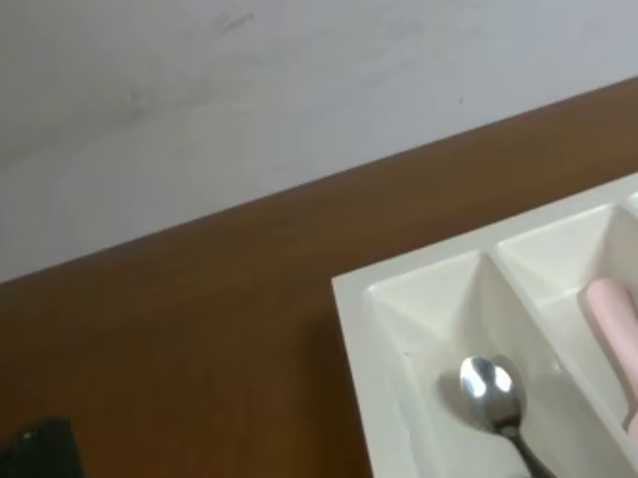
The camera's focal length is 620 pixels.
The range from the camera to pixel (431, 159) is 58.3 cm.
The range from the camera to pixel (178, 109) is 58.9 cm.
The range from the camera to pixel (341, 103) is 59.4 cm.
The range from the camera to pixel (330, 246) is 50.5 cm.
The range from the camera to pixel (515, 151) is 54.2 cm.
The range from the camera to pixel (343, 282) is 36.9 cm.
